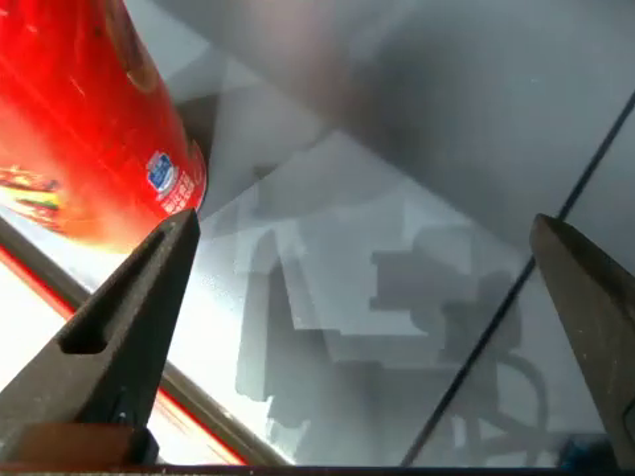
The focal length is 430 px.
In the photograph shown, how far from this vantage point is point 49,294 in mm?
195

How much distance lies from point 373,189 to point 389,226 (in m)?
0.020

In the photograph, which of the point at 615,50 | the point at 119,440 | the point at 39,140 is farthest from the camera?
the point at 615,50

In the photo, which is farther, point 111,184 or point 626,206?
point 626,206

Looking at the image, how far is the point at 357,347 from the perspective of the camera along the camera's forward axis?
187 millimetres

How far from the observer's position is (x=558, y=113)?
0.225 metres

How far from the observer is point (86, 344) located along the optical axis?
3.20 inches

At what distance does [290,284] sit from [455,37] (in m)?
0.161

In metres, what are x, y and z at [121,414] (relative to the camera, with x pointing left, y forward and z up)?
(0.035, 0.079, -0.032)

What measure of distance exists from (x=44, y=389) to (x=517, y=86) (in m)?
0.243

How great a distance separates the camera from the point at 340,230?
0.202 metres

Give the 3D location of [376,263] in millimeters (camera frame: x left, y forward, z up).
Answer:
(-27, 197, -12)

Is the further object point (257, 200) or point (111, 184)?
point (257, 200)

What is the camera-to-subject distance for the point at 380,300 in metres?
0.193

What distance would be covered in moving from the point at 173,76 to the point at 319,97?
79 millimetres

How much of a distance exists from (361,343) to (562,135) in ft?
0.494

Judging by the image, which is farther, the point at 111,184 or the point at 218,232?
the point at 218,232

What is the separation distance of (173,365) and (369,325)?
0.282 feet

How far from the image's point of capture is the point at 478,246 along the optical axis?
0.649ft

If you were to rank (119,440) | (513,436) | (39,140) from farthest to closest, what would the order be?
(513,436), (39,140), (119,440)

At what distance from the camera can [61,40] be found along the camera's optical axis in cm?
9.8

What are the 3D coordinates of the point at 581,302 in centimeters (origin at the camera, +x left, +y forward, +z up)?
(-5.9, 9.4, -1.4)

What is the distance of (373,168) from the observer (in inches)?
8.30
